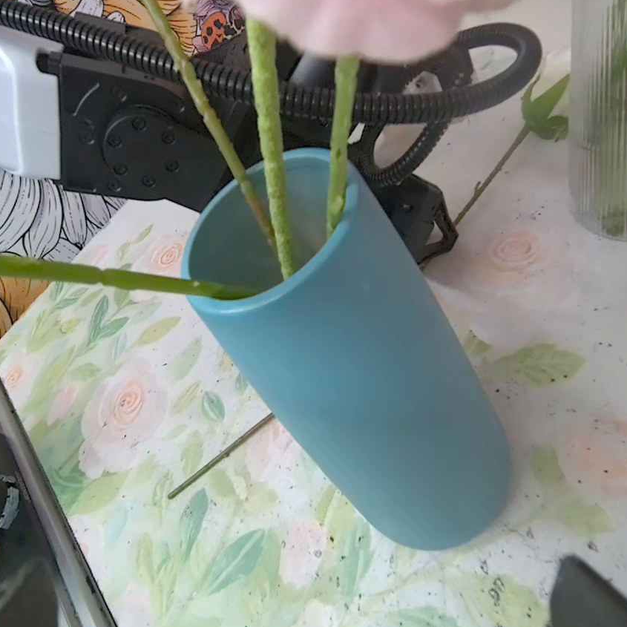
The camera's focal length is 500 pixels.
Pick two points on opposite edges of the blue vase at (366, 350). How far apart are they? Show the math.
Actual size ≈ 7.5 cm
Edges: (274, 412), (437, 303)
Apparent size = sqrt((437 - 274)^2 + (412 - 303)^2) = 196 px
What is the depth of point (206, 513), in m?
0.378
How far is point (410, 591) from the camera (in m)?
0.288
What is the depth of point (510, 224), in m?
0.392
